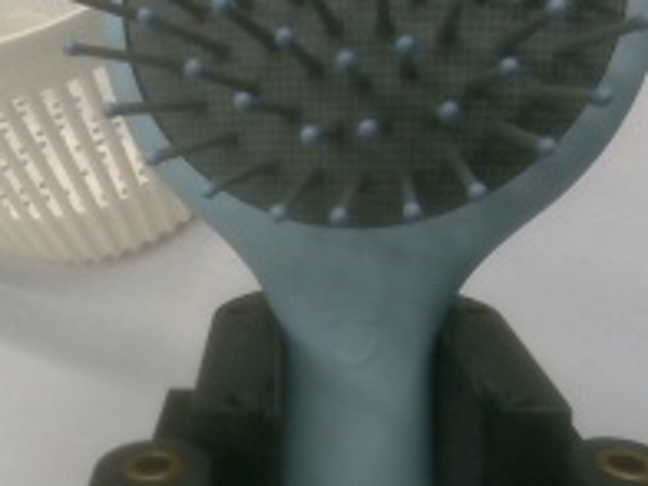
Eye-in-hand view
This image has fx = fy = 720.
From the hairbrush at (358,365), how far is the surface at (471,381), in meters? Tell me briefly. Looks like 0.015 m.
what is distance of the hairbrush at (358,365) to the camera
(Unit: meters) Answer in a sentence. I'd estimate 0.088 m.
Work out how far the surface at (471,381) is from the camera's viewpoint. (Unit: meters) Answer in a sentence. I'd estimate 0.079 m.
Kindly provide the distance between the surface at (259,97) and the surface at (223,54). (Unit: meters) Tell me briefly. roughly 0.006 m
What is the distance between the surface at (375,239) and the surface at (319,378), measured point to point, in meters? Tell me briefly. Somewhere around 0.019 m.
